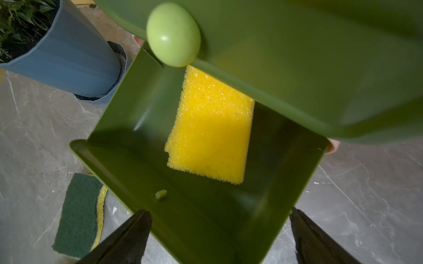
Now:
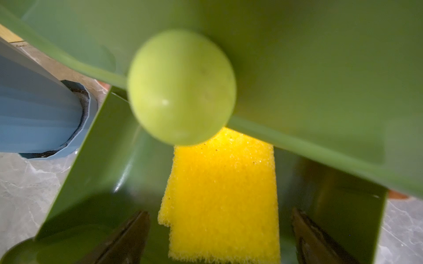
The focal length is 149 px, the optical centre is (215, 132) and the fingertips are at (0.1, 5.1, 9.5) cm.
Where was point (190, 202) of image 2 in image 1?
[187, 133]
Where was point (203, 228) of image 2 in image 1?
[192, 151]
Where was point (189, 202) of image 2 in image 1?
[186, 133]
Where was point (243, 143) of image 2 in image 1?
[230, 97]
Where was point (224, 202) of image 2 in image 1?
[209, 136]
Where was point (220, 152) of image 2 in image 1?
[213, 102]
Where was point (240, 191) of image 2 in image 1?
[221, 131]
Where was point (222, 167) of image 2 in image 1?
[212, 112]
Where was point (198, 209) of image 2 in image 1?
[190, 138]
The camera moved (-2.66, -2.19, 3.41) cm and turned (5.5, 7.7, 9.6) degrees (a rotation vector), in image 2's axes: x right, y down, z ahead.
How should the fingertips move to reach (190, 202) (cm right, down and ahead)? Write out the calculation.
In image 1: (187, 133)
Lens distortion: small, but non-square pixels can throw off triangulation
Depth by eye ≈ 9.6 cm
Right of the camera ≈ -1.7 cm
Down from the camera ≈ 4.2 cm
From the fingertips = (right, down, depth) − fingertips = (-1.7, 4.2, 9.6) − (0.1, 5.1, 9.5) = (-1.8, -0.9, 0.1) cm
Would closing now pinch that exact spot? yes
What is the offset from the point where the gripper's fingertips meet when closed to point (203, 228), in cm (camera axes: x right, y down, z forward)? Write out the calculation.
In image 1: (192, 151)
Lens distortion: small
With the camera's turn undone = (192, 151) rotated by (-5.5, -7.7, -9.6) degrees = (175, 172)
Parallax in y = 172 − 228 = -56 px
Pixels from centre = 172 − 132 = 40 px
Depth = (focal length × move down − pixels from centre × move ahead) / parallax = (149 × (-2.19) − 40 × 3.41) / (-56) = (-326.31 − 136.4) / (-56) = -462.71 / (-56) = 8.3 cm
Right of the camera ≈ -0.7 cm
Down from the camera ≈ 5.0 cm
From the fingertips = (right, down, depth) − fingertips = (-0.7, 5.0, 8.3) − (0.1, 5.1, 9.5) = (-0.8, -0.1, -1.2) cm
Would closing now pinch that exact spot? yes
